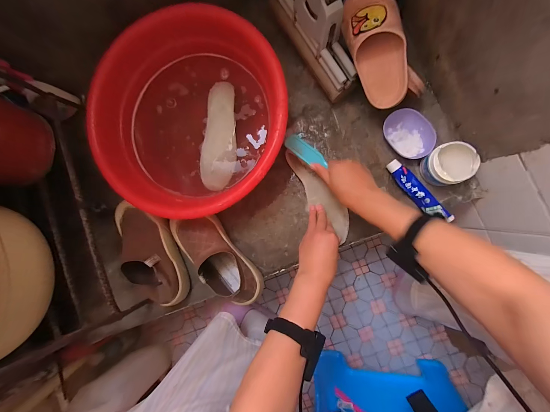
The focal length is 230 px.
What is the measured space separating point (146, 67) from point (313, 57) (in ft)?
1.178

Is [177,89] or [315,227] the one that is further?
[177,89]

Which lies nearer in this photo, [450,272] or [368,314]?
[450,272]

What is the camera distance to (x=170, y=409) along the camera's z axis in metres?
0.317

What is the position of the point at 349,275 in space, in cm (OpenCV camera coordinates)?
(21.7, 20.1, 67.3)

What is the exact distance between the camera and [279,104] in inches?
16.43

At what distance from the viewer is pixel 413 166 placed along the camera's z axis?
0.499 metres

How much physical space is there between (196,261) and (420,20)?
649 mm

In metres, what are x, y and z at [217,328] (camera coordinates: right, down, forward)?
(-0.120, 0.257, 0.486)

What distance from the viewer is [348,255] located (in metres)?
0.672

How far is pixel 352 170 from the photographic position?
0.425 metres

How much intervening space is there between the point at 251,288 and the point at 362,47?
1.633 feet

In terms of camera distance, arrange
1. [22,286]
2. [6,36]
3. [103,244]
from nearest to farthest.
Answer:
[22,286], [6,36], [103,244]

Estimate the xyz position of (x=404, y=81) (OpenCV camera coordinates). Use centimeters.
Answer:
(23.3, -22.5, 41.8)

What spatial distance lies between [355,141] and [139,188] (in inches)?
18.77

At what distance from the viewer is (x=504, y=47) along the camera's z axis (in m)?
0.329

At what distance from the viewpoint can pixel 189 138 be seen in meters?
0.522

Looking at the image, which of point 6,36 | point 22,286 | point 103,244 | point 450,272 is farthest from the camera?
point 103,244

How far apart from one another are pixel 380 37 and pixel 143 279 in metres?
0.655

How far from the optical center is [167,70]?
1.692 ft

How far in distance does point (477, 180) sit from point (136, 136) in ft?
2.416

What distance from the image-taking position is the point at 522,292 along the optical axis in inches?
8.43

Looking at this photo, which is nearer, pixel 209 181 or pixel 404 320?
pixel 209 181
